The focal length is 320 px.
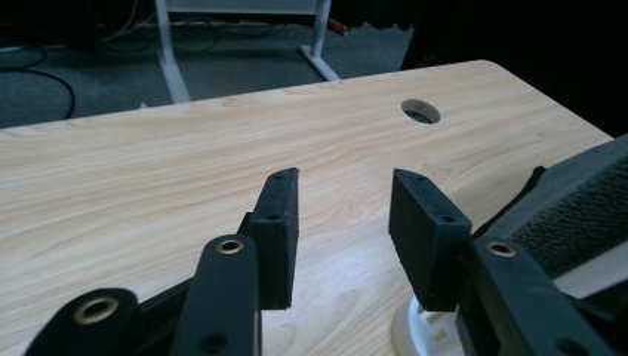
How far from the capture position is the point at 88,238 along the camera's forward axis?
0.686 ft

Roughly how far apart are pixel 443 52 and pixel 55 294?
1.433 meters

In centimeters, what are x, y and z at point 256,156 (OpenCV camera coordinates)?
(-5.1, -2.0, 28.8)

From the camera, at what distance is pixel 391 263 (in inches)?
9.41

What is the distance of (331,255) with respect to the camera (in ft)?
0.768

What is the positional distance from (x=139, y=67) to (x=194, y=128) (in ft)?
4.477

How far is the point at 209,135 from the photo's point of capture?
0.294 meters

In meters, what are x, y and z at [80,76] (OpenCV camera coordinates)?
(-0.945, -0.412, 1.289)

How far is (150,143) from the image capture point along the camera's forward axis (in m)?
0.275

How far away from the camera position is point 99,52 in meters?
1.178

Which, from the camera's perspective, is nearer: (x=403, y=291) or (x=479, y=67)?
(x=403, y=291)

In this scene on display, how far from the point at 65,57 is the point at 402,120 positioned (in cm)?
158.5

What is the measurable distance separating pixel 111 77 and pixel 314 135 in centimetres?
135.1

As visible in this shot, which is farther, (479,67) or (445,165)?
(479,67)

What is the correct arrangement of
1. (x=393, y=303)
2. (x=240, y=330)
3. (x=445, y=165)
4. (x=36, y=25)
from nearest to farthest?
(x=240, y=330) < (x=393, y=303) < (x=445, y=165) < (x=36, y=25)

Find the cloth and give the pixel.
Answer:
(578, 223)

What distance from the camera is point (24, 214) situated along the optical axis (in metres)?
0.212

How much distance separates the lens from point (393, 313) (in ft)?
0.698
